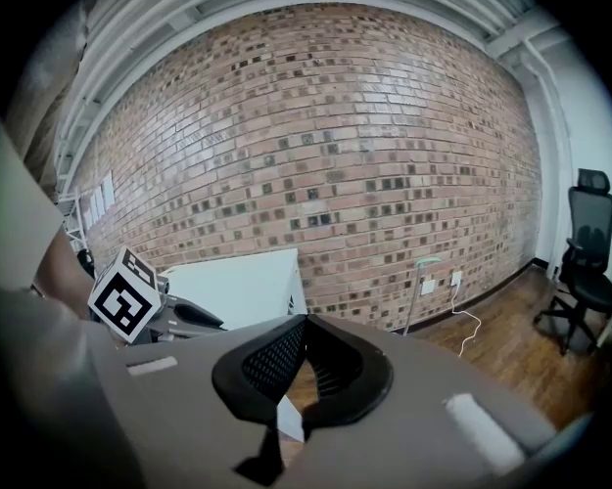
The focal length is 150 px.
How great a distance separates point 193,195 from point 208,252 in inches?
12.33

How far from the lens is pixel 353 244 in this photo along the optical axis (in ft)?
2.206

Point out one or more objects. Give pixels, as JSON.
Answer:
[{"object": "small white wedge", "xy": [288, 416]}]

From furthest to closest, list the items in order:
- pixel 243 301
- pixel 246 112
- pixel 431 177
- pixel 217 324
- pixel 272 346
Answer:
1. pixel 431 177
2. pixel 246 112
3. pixel 243 301
4. pixel 217 324
5. pixel 272 346

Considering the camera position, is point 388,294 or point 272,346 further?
point 388,294

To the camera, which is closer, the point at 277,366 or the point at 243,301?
the point at 277,366

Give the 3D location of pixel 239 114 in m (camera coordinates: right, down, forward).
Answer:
(-0.311, -0.601, 0.517)

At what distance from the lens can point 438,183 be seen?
0.565m

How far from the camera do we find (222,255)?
0.715 m

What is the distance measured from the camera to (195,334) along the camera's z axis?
150 mm

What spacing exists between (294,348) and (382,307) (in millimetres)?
876

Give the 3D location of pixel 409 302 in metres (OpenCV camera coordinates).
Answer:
(0.634, 0.360, 0.762)

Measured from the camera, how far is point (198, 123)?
0.522 metres

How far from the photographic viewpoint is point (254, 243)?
689 mm

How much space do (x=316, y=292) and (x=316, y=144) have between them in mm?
711

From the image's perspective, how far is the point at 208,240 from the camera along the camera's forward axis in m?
0.695

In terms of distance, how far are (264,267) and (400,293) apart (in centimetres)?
75.2

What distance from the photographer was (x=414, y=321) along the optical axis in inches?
31.80
